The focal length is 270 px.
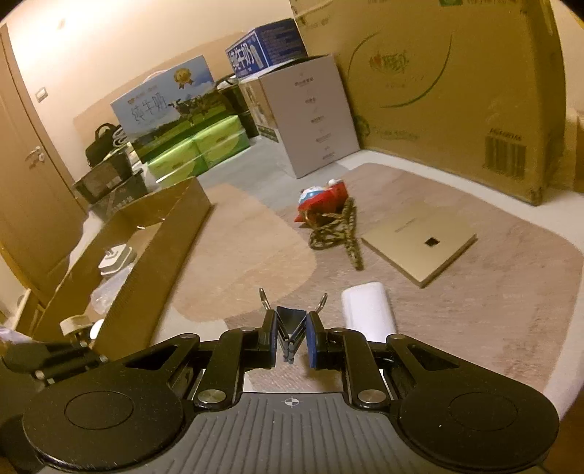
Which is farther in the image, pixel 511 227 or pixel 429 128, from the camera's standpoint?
pixel 429 128

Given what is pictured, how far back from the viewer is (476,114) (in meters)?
0.227

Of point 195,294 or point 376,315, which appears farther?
point 195,294

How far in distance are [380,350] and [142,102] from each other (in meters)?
0.748

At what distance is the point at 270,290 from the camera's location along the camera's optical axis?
27.8cm

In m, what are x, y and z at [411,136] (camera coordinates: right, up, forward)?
(0.174, 0.169, 0.343)

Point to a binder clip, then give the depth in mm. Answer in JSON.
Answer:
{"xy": [291, 323], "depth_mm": 122}

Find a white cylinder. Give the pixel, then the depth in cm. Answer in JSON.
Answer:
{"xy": [369, 310], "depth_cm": 20.3}

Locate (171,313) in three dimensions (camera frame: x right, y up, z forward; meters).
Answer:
(-0.144, -0.073, 0.299)

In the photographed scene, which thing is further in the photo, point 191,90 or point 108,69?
point 108,69

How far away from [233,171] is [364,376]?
23.02 inches

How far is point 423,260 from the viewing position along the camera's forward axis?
227 mm

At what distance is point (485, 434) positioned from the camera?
36 millimetres

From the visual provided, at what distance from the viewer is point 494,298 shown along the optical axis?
0.580ft

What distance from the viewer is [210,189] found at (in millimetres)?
552

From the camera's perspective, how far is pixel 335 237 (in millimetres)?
297

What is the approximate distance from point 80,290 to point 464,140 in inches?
24.58

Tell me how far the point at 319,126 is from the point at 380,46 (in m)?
0.170

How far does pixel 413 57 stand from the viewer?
0.802ft
